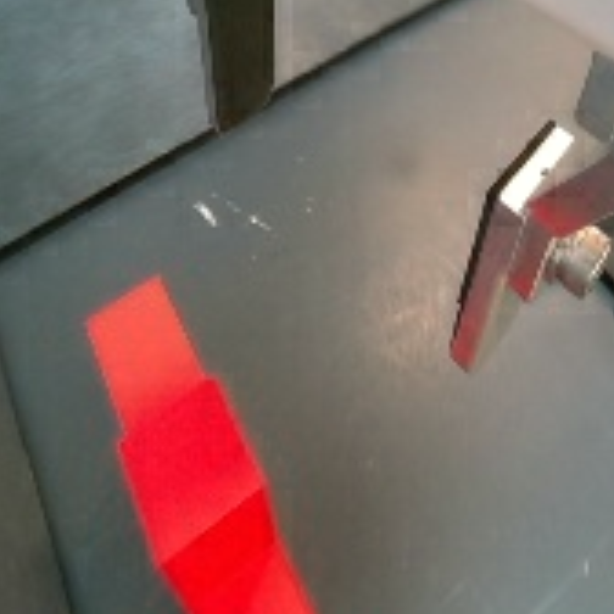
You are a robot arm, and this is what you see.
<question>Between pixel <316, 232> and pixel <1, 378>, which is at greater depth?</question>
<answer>pixel <316, 232></answer>
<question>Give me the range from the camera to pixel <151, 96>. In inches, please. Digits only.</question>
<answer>13.1</answer>
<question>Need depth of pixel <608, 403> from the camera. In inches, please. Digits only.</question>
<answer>10.3</answer>
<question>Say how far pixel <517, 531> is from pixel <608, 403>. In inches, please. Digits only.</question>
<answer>2.7</answer>
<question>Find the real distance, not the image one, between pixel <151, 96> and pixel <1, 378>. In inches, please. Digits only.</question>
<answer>5.6</answer>
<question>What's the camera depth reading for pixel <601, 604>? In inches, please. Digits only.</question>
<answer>8.8</answer>
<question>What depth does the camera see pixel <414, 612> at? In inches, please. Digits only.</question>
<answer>8.9</answer>
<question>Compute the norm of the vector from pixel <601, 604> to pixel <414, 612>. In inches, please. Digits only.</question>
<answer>2.9</answer>
